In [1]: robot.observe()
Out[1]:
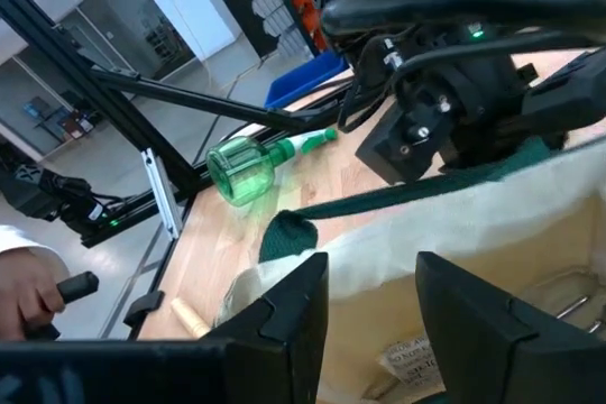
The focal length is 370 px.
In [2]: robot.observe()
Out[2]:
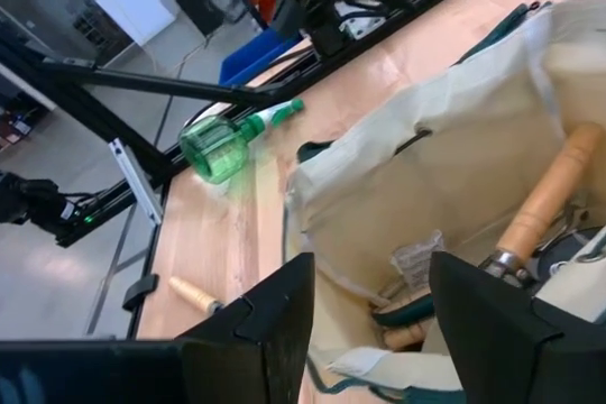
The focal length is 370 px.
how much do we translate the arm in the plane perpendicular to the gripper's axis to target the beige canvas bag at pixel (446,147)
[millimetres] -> right 54, up 13
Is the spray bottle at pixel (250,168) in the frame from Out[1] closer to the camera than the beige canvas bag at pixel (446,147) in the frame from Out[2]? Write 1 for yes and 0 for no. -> 0
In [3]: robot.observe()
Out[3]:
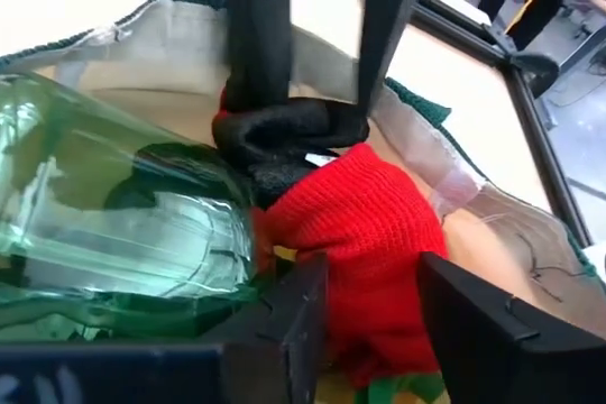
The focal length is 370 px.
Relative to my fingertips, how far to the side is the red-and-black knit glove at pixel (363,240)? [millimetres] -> left 3
